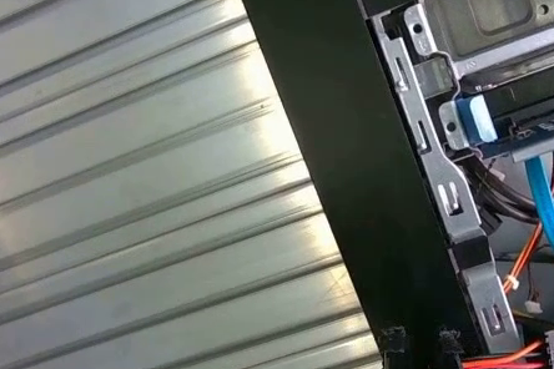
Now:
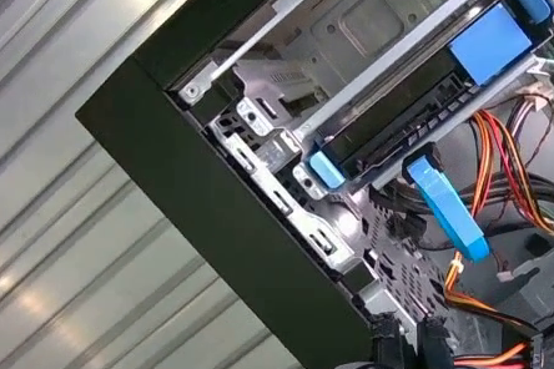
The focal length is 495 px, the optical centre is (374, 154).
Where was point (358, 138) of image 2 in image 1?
[523, 98]
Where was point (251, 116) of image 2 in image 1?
[417, 29]
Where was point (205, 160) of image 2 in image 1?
[361, 53]
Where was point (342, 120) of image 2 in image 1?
[505, 73]
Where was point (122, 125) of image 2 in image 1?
out of view
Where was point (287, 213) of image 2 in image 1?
[423, 151]
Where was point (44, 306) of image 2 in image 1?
[33, 174]
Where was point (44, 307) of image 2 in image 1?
[33, 176]
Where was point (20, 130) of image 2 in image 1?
out of view
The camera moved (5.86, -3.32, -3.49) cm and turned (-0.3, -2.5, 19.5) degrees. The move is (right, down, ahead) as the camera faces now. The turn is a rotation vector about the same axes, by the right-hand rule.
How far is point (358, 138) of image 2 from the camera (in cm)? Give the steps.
Match in image 1: (523, 98)
Lens distortion: small
With the camera's turn undone = (523, 98) rotated by (0.3, 2.5, -19.5) degrees = (518, 44)
Shift in x = 518 - 358 = 160 px
Pixels from centre = 518 - 374 = 144 px
Depth = (focal length * move right - pixels from centre * move ahead) / shift = (495 * 5.86 - 144 * (-3.49)) / 160 = (2900.7 - (-502.56)) / 160 = 3403.26 / 160 = 21.3 cm
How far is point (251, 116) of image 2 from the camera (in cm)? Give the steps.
Match in image 1: (417, 29)
Lens distortion: small
With the camera's turn undone = (417, 29) rotated by (0.3, 2.5, -19.5) degrees = (394, 15)
Shift in x = 394 - 251 = 143 px
Pixels from centre = 394 - 374 = 20 px
Depth = (focal length * move right - pixels from centre * move ahead) / shift = (495 * 5.86 - 20 * (-3.49)) / 143 = (2900.7 - (-69.8)) / 143 = 2970.5 / 143 = 20.8 cm
